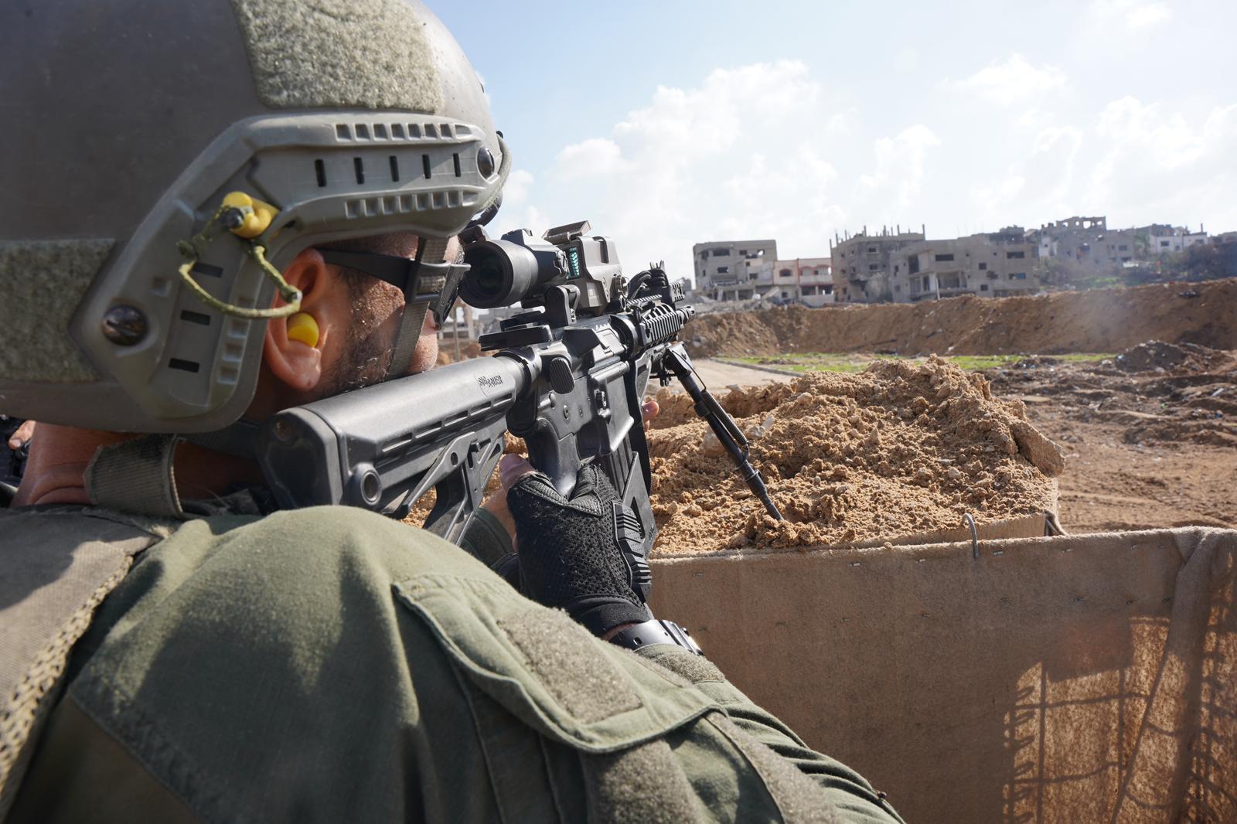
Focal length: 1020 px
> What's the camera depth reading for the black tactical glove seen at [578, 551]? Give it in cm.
79
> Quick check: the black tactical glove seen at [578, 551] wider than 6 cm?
yes
